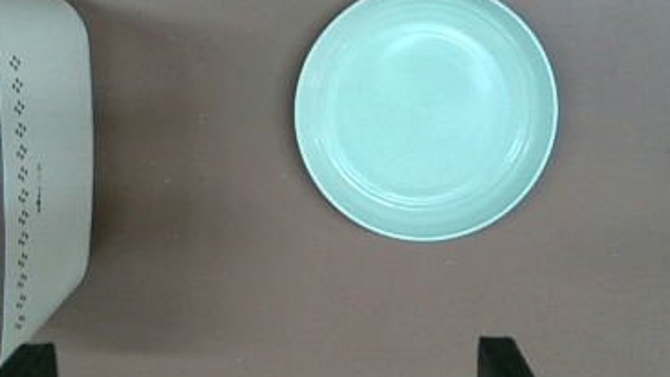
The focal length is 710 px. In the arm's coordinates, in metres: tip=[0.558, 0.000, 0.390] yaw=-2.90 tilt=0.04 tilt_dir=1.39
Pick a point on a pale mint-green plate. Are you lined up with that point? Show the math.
Pale mint-green plate: pixel (425, 112)
Where the gripper would land: (311, 109)
Error right in the picture ≈ 0.088 m
Error up in the picture ≈ -0.005 m
Picture right, in the arm's axes = (cos(yaw), sin(yaw)) = (cos(-2.90), sin(-2.90)) = (-0.971, -0.239)
Picture up, in the arm's axes = (-sin(yaw), cos(yaw)) = (0.239, -0.971)
Move = error right × picture right + error up × picture up = 0.088 × (-0.971, -0.239) + (-0.005) × (0.239, -0.971) = (-0.087, -0.016) m
Target = tip + move = (0.558, 0.000) + (-0.087, -0.016) = (0.471, -0.016) m
Length of the move = √((-0.087)² + (-0.016)²) = 0.088 m
Lined up (within 0.02 m)? 0.088 ≥ 0.02, so no
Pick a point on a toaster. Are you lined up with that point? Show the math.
Toaster: pixel (28, 172)
Where the gripper would land: (311, 109)
Error right in the picture ≈ -0.167 m
Error up in the picture ≈ -0.018 m
Picture right, in the arm's axes = (cos(yaw), sin(yaw)) = (cos(-2.90), sin(-2.90)) = (-0.971, -0.239)
Picture up, in the arm's axes = (-sin(yaw), cos(yaw)) = (0.239, -0.971)
Move = error right × picture right + error up × picture up = -0.167 × (-0.971, -0.239) + (-0.018) × (0.239, -0.971) = (0.158, 0.057) m
Target = tip + move = (0.558, 0.000) + (0.158, 0.057) = (0.716, 0.057) m
Length of the move = √(0.158² + 0.057²) = 0.168 m
Lined up (within 0.02 m)? 0.168 ≥ 0.02, so no
